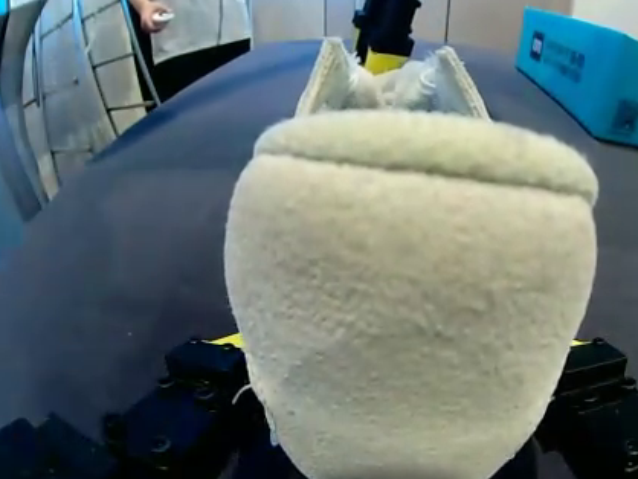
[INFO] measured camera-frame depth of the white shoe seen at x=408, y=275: 4 centimetres.
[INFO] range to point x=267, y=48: 75 centimetres.
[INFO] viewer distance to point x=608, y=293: 13 centimetres.
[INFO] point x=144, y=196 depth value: 26 centimetres.
